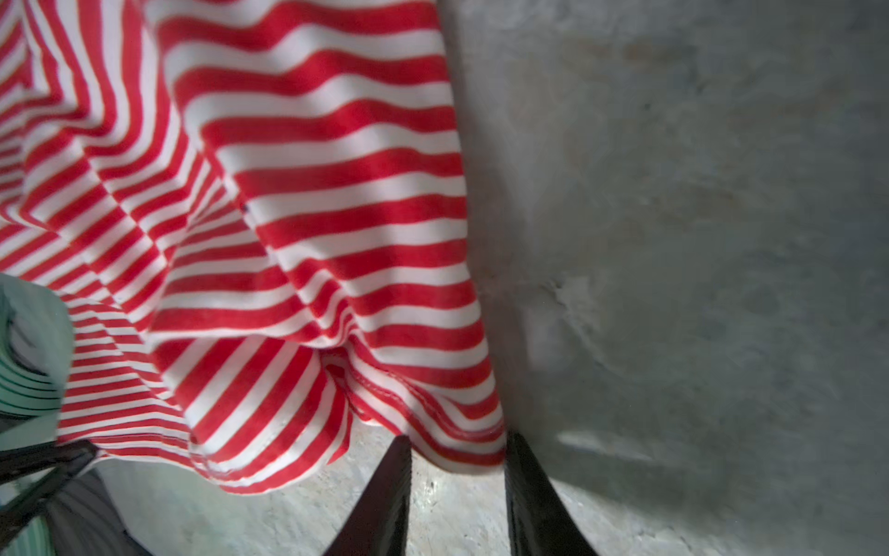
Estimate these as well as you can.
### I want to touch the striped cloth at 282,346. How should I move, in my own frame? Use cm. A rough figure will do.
5 cm left / 3 cm up / 1 cm forward

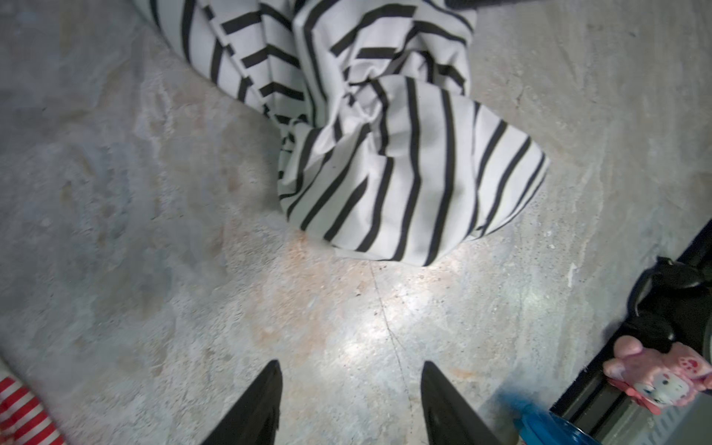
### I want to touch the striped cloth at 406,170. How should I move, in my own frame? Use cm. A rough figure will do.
3 cm right / 5 cm up / 7 cm forward

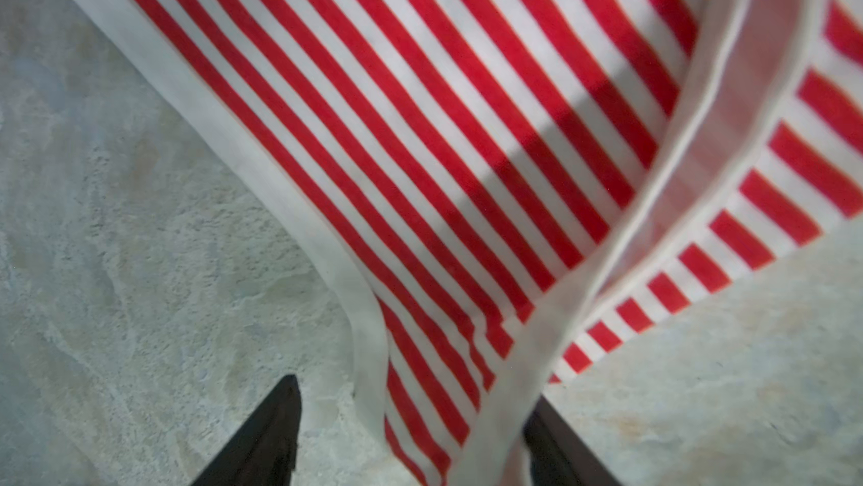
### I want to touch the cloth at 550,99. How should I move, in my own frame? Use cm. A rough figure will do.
4 cm right / 7 cm up / 2 cm forward

